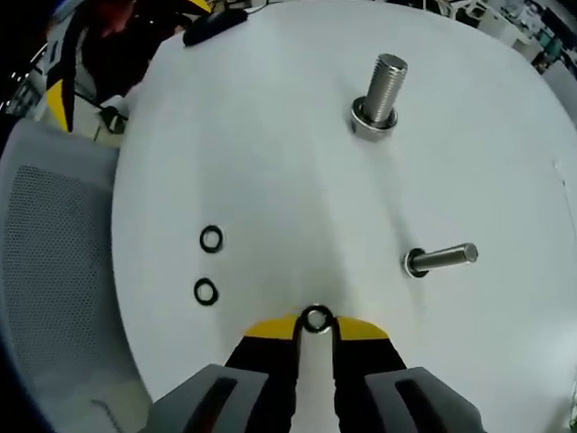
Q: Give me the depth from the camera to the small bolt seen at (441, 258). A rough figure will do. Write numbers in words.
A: Nine centimetres
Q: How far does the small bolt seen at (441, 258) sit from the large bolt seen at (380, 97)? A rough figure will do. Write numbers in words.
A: Ten centimetres
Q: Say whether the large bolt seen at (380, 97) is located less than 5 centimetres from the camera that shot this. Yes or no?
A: No
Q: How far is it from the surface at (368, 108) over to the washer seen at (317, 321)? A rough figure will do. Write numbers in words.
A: Fourteen centimetres
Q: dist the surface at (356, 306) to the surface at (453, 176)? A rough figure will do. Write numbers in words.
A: Thirteen centimetres
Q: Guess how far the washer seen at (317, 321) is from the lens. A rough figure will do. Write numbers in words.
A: Twelve centimetres
